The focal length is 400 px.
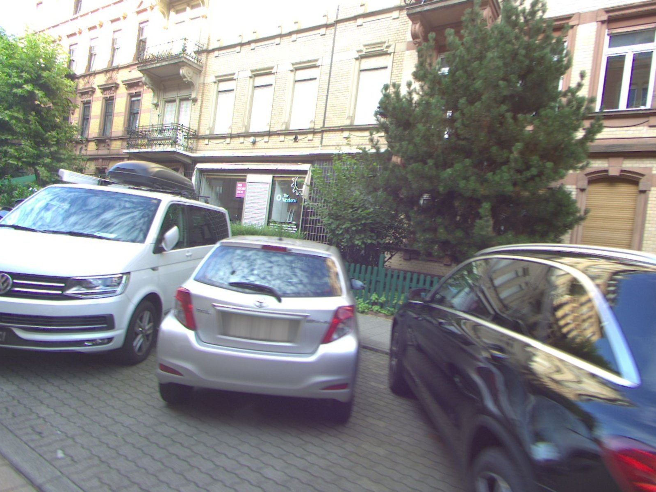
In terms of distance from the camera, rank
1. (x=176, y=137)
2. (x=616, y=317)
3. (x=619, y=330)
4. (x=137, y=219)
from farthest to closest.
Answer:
(x=176, y=137) → (x=137, y=219) → (x=616, y=317) → (x=619, y=330)

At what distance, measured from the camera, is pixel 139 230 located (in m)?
7.45

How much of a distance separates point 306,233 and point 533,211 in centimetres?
787

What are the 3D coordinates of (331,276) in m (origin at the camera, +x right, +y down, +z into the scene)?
(0.04, 0.25, 3.42)

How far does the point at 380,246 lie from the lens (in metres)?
10.0

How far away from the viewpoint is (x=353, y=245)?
9994 millimetres

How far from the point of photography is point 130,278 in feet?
13.6

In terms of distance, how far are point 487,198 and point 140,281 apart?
233 inches

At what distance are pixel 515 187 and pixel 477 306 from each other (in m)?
6.98

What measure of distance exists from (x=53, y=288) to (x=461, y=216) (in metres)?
6.98

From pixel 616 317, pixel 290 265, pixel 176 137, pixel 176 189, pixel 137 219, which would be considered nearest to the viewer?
pixel 616 317

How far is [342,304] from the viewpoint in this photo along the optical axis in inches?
130

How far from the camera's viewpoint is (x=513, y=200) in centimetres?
764

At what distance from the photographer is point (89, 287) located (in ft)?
12.7

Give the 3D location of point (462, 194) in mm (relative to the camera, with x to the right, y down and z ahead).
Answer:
(2604, -944, 7705)

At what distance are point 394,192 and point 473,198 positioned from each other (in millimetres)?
1856

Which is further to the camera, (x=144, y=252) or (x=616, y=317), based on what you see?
(x=144, y=252)

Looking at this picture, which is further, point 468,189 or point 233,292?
point 468,189

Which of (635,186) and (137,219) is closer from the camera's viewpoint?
(137,219)

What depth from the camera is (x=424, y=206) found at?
1002 cm

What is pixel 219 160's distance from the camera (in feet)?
56.3

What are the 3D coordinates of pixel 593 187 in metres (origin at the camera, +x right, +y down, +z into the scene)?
(6.58, -1.41, 9.78)

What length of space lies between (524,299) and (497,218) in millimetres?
6820
